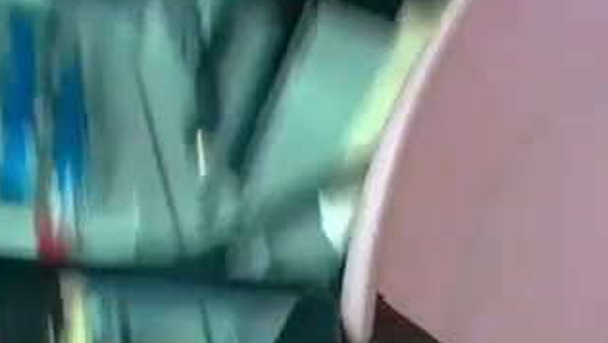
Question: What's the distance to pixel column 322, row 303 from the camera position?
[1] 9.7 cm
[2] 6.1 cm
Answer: [1] 9.7 cm

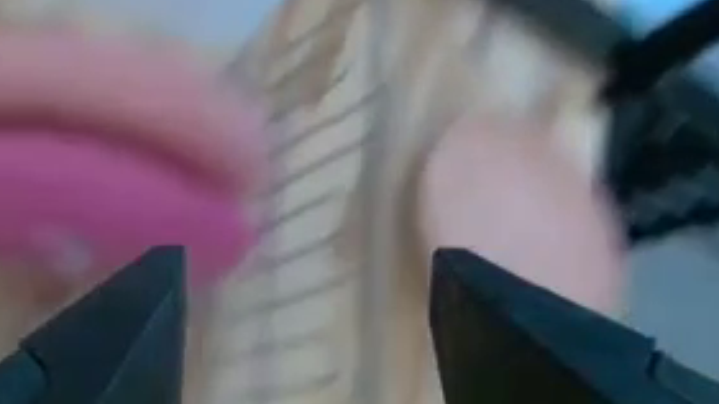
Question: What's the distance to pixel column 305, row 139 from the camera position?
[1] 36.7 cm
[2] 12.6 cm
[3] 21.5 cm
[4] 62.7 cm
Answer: [4] 62.7 cm

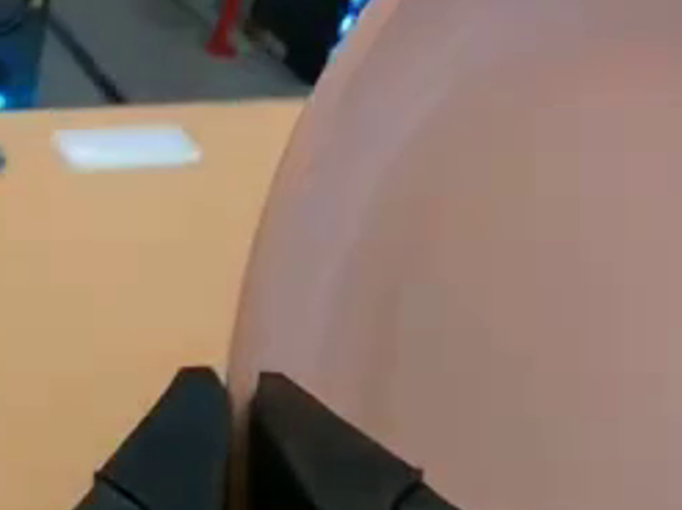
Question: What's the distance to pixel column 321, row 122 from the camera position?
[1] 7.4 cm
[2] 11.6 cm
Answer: [2] 11.6 cm

